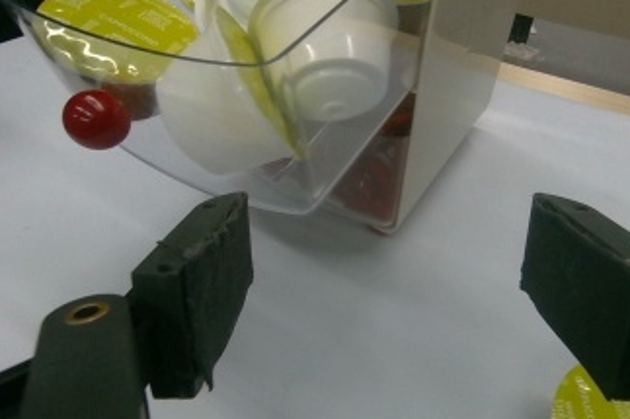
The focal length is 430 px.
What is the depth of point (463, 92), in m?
0.234
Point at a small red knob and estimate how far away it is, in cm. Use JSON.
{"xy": [94, 119], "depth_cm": 11.7}
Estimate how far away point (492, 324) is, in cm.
21.0
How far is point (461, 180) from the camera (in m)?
0.289
